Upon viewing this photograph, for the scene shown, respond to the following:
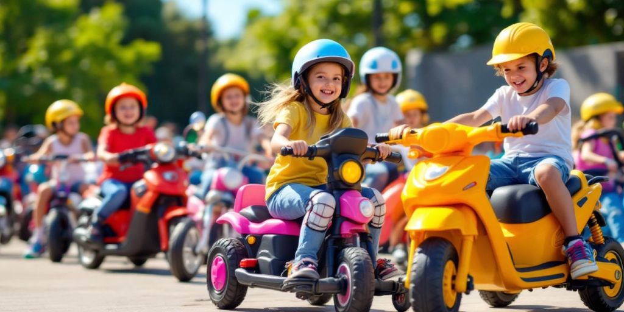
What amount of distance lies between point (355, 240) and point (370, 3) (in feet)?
76.2

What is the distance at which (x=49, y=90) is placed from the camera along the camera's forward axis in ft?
113

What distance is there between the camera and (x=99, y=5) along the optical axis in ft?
189

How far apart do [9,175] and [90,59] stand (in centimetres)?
2058

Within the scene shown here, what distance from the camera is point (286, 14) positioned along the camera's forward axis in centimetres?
3173

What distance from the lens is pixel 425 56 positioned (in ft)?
75.0

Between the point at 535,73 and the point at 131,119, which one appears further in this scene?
the point at 131,119

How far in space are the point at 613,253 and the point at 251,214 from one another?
239 centimetres

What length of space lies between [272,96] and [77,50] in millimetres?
29531

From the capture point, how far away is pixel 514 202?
22.0 ft

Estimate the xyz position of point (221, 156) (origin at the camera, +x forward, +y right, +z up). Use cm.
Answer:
(1204, -98, 0)

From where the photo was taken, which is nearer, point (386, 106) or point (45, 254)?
point (386, 106)

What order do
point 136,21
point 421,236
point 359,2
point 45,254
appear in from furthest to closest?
point 136,21 → point 359,2 → point 45,254 → point 421,236

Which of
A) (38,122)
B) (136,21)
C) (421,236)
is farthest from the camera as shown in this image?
(136,21)

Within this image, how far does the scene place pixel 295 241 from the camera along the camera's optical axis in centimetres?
715

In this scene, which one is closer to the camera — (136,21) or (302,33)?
(302,33)

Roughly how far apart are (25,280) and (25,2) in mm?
25956

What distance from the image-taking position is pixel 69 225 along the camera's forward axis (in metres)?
13.1

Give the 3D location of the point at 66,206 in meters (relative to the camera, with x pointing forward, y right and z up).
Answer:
(13.34, -2.93, -0.60)

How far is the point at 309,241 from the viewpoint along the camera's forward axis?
670cm

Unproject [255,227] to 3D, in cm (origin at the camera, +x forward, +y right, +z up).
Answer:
(739, -37, -47)

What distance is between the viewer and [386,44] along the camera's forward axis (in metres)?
29.8

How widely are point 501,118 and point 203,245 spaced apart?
13.1ft
